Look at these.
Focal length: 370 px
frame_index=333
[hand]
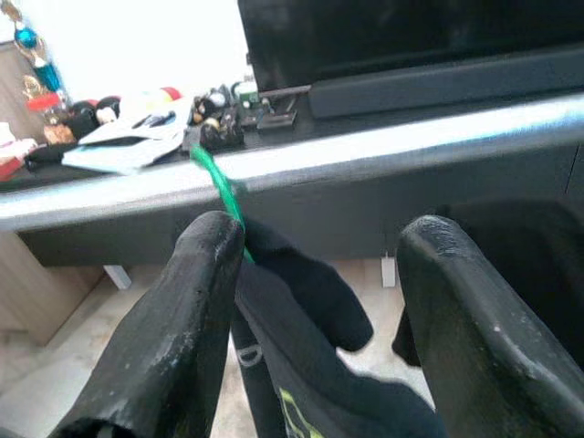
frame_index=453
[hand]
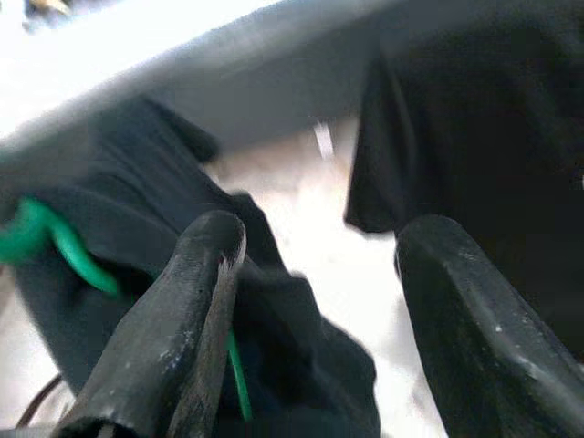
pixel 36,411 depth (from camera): 83.6 centimeters
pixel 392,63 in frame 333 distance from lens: 88.3 centimeters
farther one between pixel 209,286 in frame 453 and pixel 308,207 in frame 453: pixel 308,207 in frame 453
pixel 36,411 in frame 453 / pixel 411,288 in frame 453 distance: 106.1 centimeters
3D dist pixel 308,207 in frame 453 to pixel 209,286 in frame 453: 92.0 centimeters
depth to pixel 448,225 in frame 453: 8.4 centimeters
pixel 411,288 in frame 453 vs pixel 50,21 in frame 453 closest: pixel 411,288 in frame 453
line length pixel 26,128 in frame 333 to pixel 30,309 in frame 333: 55.7 centimeters
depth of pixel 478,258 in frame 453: 7.1 centimeters
